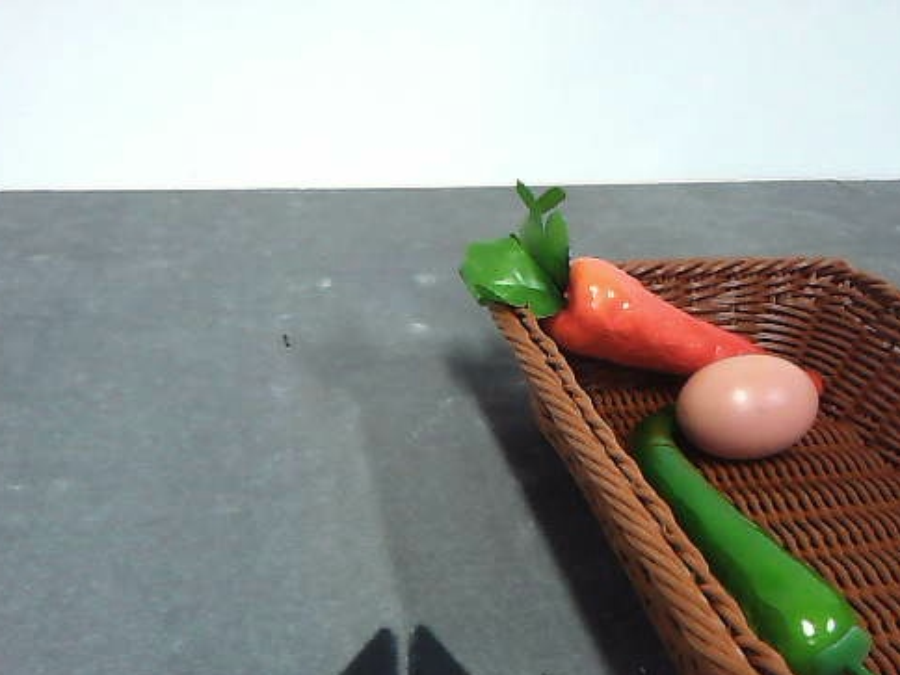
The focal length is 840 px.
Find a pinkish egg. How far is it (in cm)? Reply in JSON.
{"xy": [746, 404], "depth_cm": 34.4}
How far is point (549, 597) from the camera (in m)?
0.309
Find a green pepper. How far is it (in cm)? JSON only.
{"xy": [746, 555], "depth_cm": 26.5}
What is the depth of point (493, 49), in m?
0.709
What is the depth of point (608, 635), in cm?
29.4
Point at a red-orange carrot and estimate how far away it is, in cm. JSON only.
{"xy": [644, 326], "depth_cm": 37.5}
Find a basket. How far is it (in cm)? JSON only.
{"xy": [670, 558], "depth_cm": 22.8}
